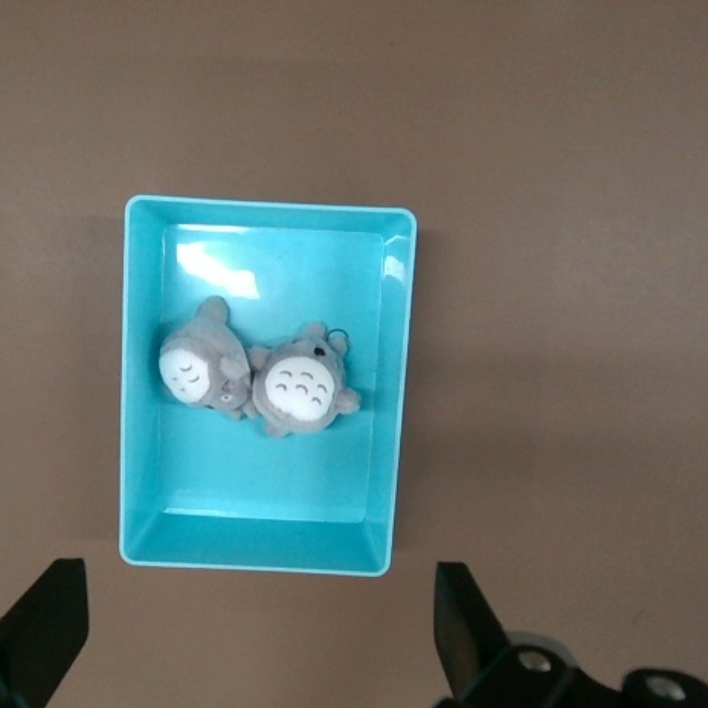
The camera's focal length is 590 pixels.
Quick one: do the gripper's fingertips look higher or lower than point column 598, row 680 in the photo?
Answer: higher
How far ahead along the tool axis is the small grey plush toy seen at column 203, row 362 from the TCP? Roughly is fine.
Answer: approximately 14in
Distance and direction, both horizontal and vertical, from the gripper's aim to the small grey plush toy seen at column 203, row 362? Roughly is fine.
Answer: 3in left, 2in up
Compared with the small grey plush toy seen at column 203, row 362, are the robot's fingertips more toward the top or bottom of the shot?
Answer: bottom
